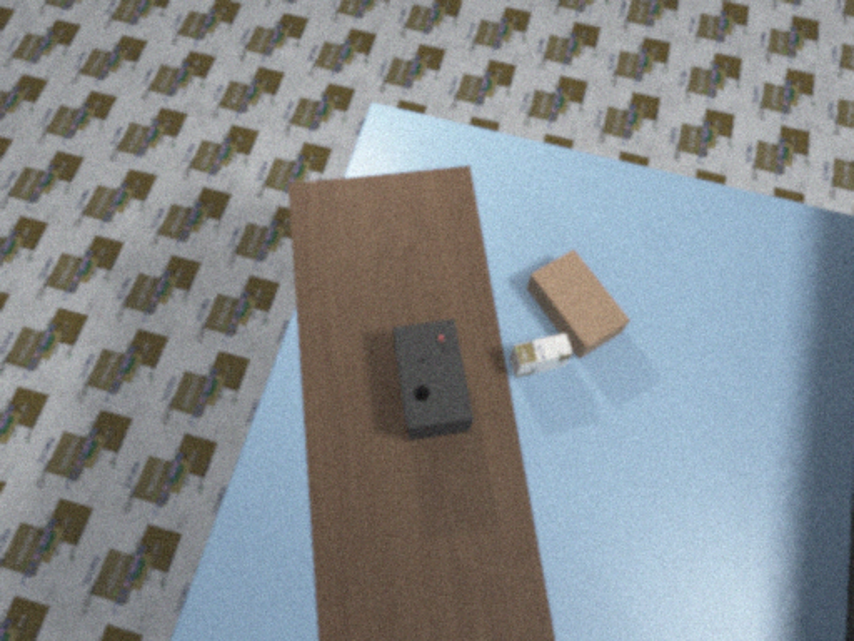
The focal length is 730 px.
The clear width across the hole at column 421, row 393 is 0.018 m.
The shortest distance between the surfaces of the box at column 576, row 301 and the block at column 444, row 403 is 0.108 m.
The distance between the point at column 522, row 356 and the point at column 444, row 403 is 0.103 m.
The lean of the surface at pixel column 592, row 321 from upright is 90°.
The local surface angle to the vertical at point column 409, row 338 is 90°.
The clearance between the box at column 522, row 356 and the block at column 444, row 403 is 0.060 m.
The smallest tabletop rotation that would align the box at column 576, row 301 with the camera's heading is 35°.
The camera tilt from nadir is 23°.
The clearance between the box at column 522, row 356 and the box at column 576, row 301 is 0.010 m.
